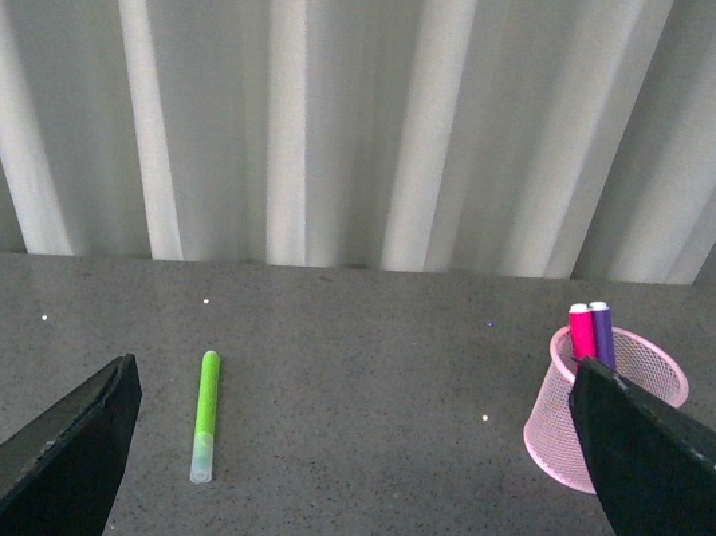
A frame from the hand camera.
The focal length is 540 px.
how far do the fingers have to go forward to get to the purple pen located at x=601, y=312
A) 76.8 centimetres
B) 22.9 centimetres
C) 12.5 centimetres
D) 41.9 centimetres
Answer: B)
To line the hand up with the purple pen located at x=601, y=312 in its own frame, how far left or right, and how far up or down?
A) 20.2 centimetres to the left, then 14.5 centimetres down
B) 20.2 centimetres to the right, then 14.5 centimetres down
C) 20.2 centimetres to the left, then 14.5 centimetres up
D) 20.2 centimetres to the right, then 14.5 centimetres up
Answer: B)
